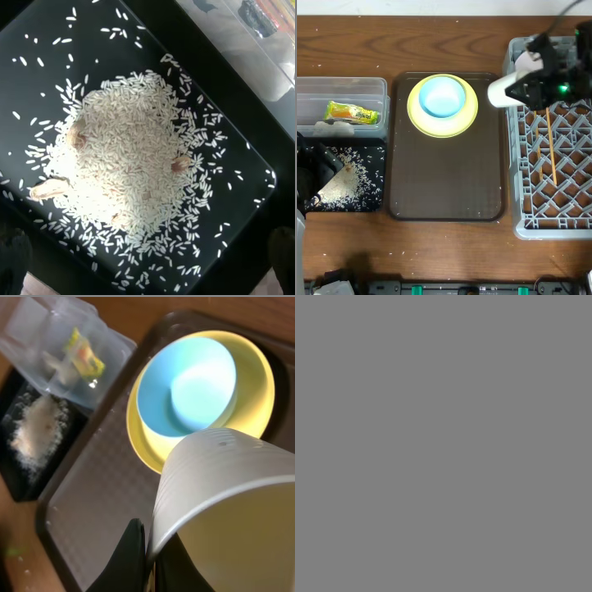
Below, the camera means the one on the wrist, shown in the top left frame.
Please report the left/right offset of the rice located at <125, 160> from the gripper. In inches, please.
Answer: left 0.6 inches
What's the z-distance of the rice located at <125, 160> from the camera?
[A] 4.1 inches
[B] 8.1 inches
[C] 11.3 inches
[D] 5.8 inches
Answer: B
